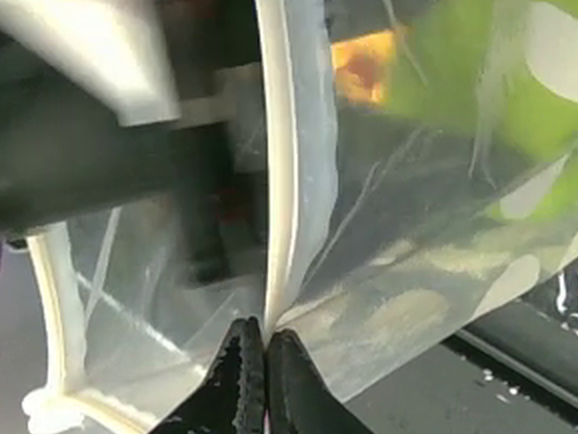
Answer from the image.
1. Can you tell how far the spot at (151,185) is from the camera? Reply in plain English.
17.5 centimetres or so.
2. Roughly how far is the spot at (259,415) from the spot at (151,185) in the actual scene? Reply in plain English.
Around 8.7 centimetres.
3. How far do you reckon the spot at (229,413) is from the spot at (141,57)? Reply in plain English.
7.3 centimetres or so.
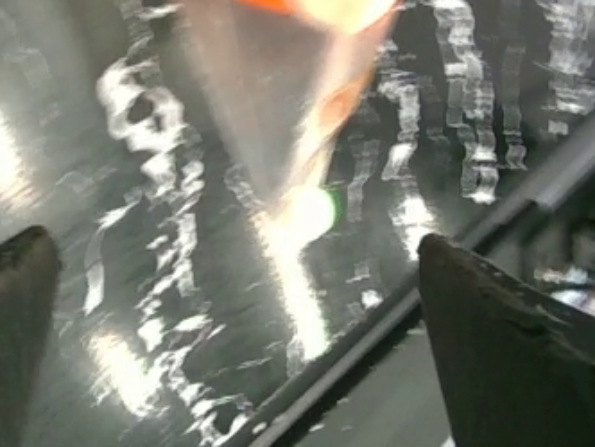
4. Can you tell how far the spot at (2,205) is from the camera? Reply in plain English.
23.8 centimetres or so.
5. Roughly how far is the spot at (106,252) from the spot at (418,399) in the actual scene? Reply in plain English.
Around 27.0 centimetres.
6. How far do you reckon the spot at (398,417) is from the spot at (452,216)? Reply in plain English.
13.3 centimetres or so.
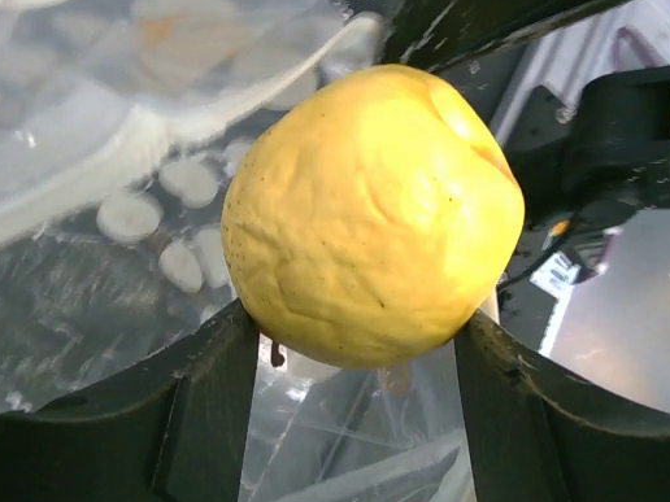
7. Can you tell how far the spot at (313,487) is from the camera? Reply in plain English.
33.0 centimetres or so.
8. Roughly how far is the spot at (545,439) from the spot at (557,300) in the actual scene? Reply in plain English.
Around 37.9 centimetres.
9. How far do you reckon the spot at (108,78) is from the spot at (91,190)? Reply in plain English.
7.0 centimetres or so.
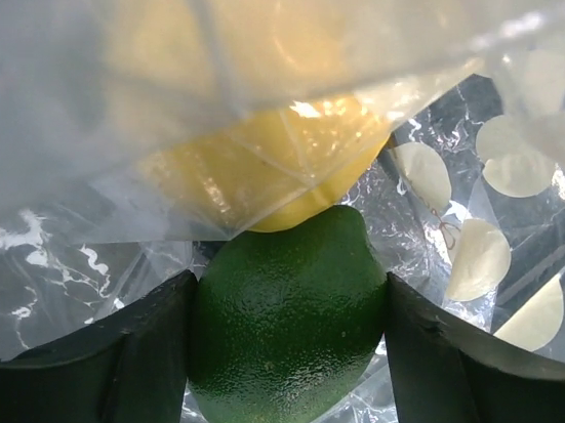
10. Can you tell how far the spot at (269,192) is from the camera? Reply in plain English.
12.1 centimetres or so.
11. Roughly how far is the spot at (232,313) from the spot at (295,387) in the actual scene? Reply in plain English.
Around 2.8 centimetres.
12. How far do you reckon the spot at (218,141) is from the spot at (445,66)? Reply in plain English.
8.9 centimetres or so.
